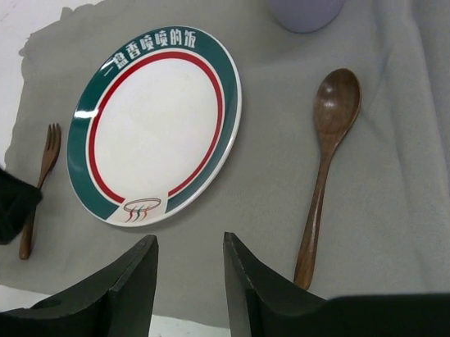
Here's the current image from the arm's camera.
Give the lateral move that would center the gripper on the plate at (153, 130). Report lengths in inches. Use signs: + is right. -1.6
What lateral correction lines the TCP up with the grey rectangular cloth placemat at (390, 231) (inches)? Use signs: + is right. +5.0
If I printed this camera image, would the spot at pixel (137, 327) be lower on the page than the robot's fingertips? yes
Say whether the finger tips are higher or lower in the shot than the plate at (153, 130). lower
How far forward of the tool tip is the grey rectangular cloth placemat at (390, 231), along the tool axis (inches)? 1.4
